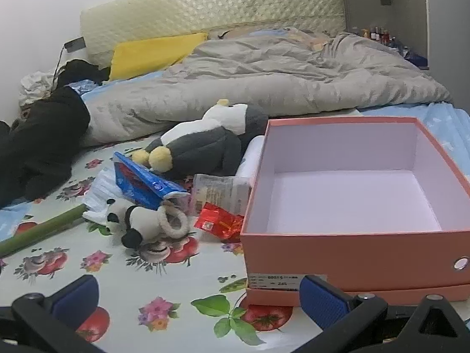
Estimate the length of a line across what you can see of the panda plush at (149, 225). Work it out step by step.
True size ≈ 14.9 cm
Edges: (107, 221), (189, 229)
Size in the image = sqrt((189 - 107)^2 + (229 - 221)^2) = 82 px
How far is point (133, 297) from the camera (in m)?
0.450
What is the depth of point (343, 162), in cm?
58.5
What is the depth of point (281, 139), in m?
0.595
